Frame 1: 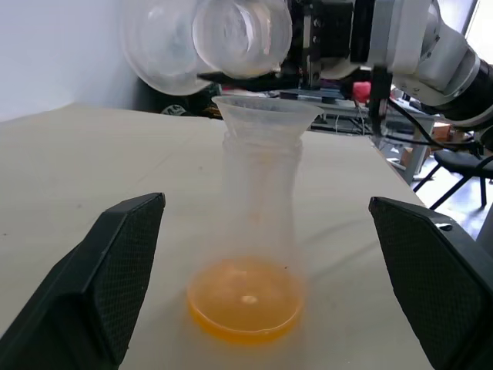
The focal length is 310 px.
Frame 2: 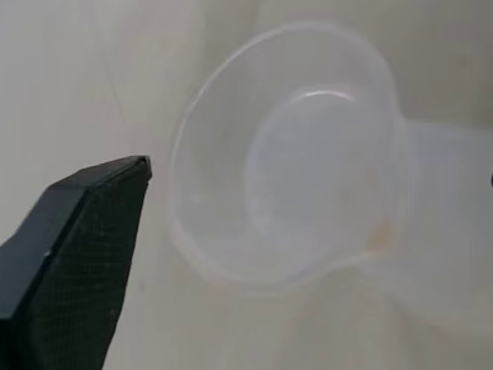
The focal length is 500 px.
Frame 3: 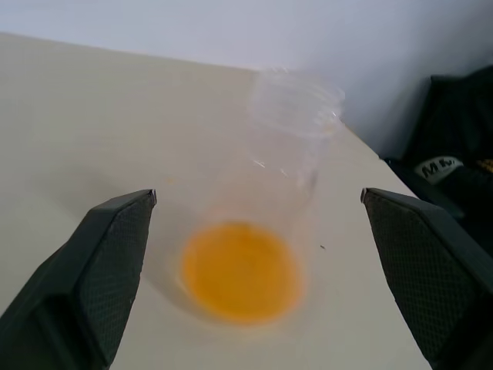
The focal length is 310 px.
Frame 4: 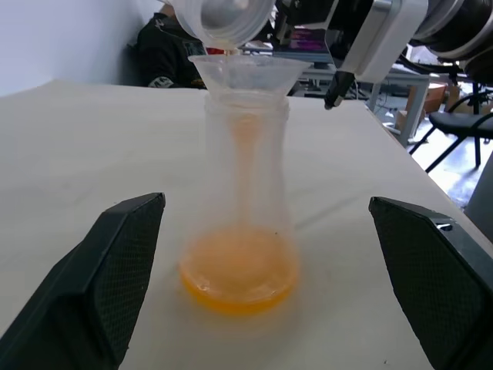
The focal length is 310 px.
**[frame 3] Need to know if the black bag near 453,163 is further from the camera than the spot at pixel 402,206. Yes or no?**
yes

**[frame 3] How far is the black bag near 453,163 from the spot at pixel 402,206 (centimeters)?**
The distance is about 96.4 cm.

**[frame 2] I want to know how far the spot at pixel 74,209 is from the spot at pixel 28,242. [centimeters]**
About 0.7 cm apart.

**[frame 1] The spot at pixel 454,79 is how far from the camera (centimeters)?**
25.5 cm, roughly.

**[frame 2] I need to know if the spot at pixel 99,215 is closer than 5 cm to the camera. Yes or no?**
no

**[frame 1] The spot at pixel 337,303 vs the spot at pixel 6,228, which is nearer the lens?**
Looks like the spot at pixel 337,303.

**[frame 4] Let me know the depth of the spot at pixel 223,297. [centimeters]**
The spot at pixel 223,297 sits about 19.7 cm away.

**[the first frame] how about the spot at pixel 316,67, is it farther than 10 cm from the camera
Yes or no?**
yes

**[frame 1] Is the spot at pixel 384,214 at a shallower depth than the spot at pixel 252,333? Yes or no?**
yes

